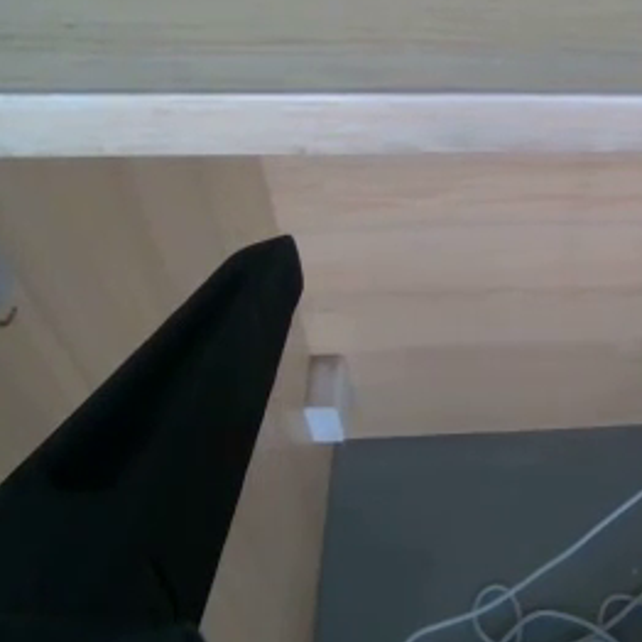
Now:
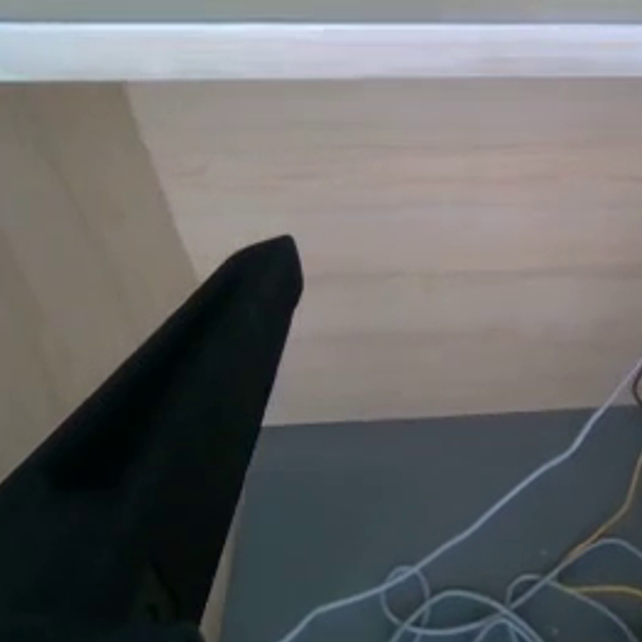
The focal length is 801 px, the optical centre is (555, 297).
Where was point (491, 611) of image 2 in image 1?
[585, 632]
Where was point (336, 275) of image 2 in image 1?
[437, 289]
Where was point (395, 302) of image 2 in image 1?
[493, 318]
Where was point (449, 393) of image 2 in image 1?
[534, 408]
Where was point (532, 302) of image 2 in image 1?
[631, 319]
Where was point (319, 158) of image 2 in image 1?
[438, 174]
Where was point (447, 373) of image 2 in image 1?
[534, 389]
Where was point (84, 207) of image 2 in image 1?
[225, 228]
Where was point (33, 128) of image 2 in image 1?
hidden
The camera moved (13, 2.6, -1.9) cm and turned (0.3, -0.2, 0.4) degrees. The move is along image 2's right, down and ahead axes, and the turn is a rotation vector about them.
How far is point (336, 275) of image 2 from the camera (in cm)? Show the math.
Match in image 1: (437, 289)
Lens distortion: small
Without the rotation = (437, 289) rotated by (-0.3, 0.2, -0.4) degrees = (440, 294)
Shift in x = 440 - 336 = 104 px
Pixels from centre = 440 - 555 = -115 px
Depth = (focal length * move right - pixels from centre * move ahead) / shift = (801 * 13 - (-115) * (-1.9)) / 104 = (10413 - 218.5) / 104 = 10194.5 / 104 = 98.0 cm
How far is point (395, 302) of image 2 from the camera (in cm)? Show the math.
Match in image 1: (493, 318)
Lens distortion: small
Without the rotation = (493, 318) rotated by (-0.3, 0.2, -0.4) degrees = (496, 323)
Shift in x = 496 - 395 = 101 px
Pixels from centre = 496 - 555 = -59 px
Depth = (focal length * move right - pixels from centre * move ahead) / shift = (801 * 13 - (-59) * (-1.9)) / 101 = (10413 - 112.1) / 101 = 10300.9 / 101 = 102.0 cm
